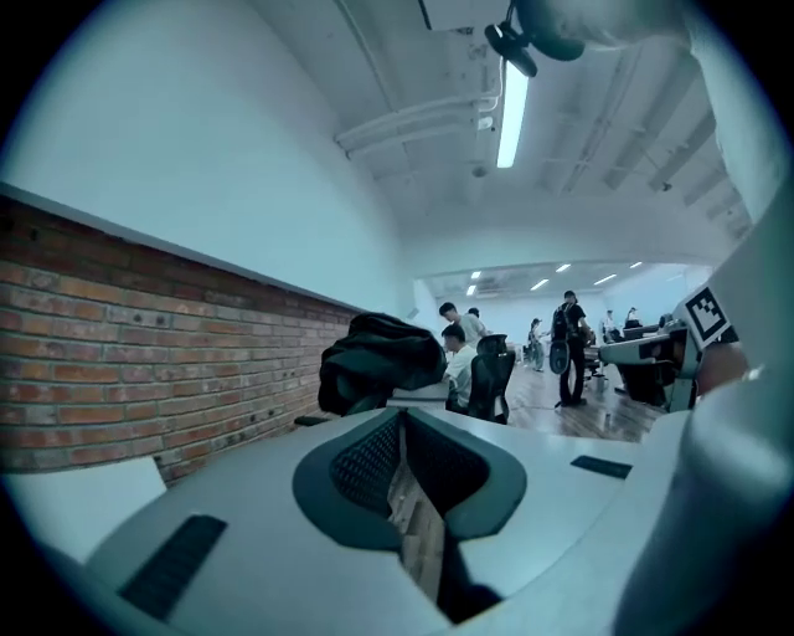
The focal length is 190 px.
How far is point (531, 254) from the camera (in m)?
2.449
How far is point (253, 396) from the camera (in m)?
0.687
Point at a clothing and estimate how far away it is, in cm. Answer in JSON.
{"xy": [379, 360], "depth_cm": 44.6}
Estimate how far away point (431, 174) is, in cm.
205.1
